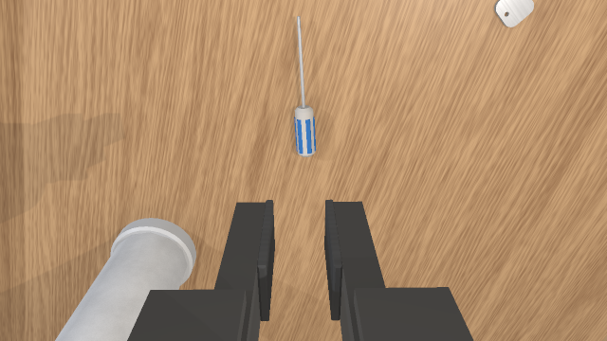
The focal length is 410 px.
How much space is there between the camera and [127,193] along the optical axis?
442 millimetres

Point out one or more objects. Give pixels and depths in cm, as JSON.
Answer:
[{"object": "key", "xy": [513, 10], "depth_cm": 36.3}, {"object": "screwdriver", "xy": [303, 114], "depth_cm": 38.6}]

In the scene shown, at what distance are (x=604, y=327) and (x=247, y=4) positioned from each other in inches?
23.07

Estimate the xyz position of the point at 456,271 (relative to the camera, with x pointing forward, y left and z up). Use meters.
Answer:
(0.492, -0.182, -0.120)

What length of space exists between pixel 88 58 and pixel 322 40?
21.6 centimetres

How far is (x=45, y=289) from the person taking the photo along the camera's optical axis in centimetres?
49.7

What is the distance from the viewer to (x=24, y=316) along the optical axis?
515 millimetres

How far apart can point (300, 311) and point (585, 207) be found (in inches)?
13.70

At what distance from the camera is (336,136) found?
41.6 cm

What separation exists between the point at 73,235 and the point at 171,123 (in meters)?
0.183

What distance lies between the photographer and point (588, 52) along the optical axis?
15.07 inches

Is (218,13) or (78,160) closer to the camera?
(218,13)

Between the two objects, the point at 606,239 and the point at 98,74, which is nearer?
the point at 98,74

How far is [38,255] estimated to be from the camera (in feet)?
1.559

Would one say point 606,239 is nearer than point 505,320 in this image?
Yes

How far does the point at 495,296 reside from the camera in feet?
1.670

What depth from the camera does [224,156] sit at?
0.424 metres

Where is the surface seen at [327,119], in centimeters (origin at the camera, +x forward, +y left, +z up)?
(40.8, -2.4, 5.0)
